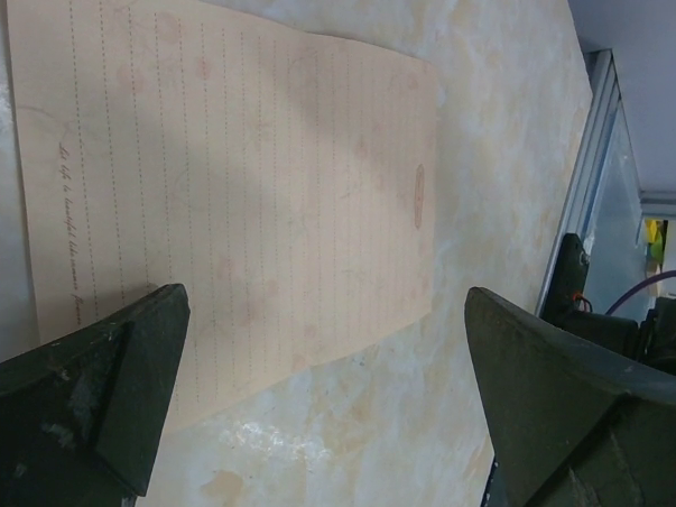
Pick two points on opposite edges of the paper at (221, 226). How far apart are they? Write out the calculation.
Physical size ~ 14.1 cm
Edge pixels: (221, 8), (221, 408)
Size in the image = 408 - 8 = 400 px
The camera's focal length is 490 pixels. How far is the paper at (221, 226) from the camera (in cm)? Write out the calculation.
Depth = focal length * physical size / size in the image = 490 * 14.1 / 400 = 17.3 cm
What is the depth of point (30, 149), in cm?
12.4
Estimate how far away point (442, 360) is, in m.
0.306
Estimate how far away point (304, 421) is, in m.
0.214
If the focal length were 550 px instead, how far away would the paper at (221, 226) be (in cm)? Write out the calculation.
Depth = focal length * physical size / size in the image = 550 * 14.1 / 400 = 19.4 cm
